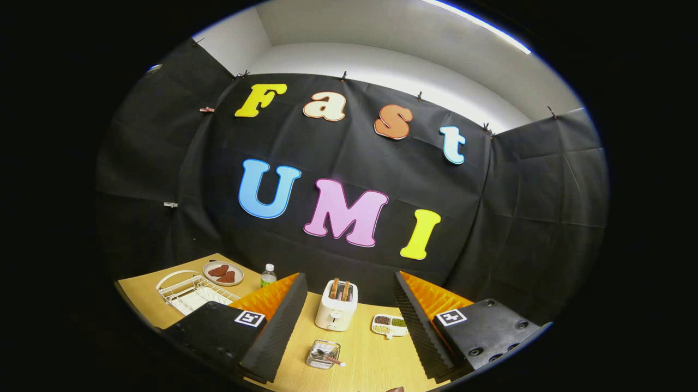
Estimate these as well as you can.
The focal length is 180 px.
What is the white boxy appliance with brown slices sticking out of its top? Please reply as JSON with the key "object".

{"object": "toaster"}

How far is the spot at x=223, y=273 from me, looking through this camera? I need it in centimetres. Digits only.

59.8

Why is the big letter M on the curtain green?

The letter M is actually pink or purple, not green.

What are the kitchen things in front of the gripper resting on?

A light wooden table

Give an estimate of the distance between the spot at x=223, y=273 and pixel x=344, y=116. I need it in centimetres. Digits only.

108.4

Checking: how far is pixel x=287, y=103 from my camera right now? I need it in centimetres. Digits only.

83.7

